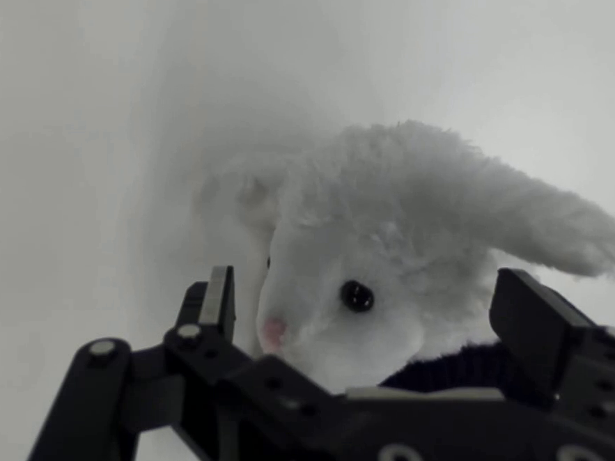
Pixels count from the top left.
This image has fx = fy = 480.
Measured from the camera, the black eye at (357,297) is 17.1 cm away.
The z-distance from the camera to the pink nose at (273,331) is 17.7 cm.
The point at (41,213) lies at roughly 23.3 cm from the camera.
Looking through the camera, the point at (187,113) is about 23.9 cm away.
